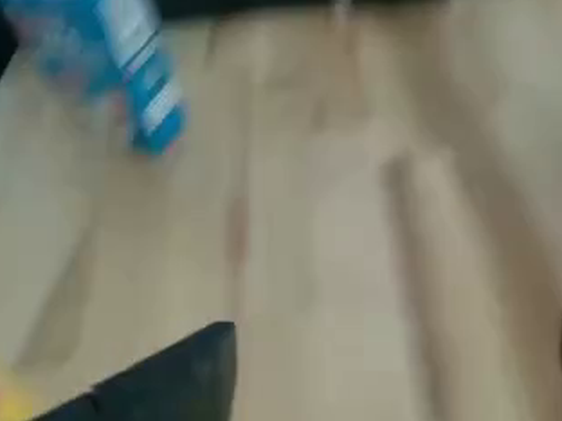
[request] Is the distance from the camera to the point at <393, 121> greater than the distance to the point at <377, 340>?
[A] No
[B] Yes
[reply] B
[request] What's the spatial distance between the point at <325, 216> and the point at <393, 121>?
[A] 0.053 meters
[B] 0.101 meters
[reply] B
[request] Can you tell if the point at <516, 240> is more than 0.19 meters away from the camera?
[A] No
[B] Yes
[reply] B
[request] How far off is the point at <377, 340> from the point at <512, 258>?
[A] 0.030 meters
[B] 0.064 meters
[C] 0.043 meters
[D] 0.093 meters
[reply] D
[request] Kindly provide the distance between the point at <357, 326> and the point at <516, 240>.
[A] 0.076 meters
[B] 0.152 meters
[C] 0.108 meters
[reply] C
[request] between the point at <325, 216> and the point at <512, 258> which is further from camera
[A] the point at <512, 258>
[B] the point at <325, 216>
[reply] B
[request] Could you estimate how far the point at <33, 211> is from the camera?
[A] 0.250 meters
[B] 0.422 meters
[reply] B
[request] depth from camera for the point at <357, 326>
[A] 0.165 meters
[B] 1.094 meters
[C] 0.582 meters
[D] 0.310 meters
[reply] D
